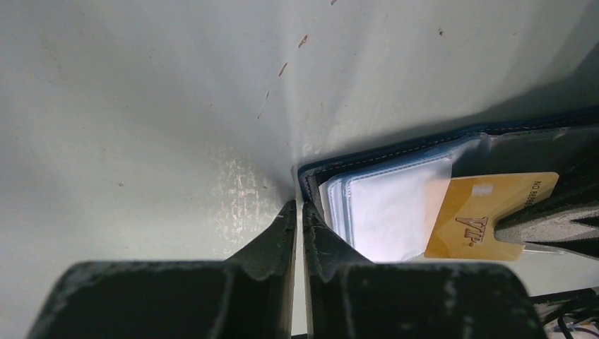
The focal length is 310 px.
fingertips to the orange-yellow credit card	0.093 m
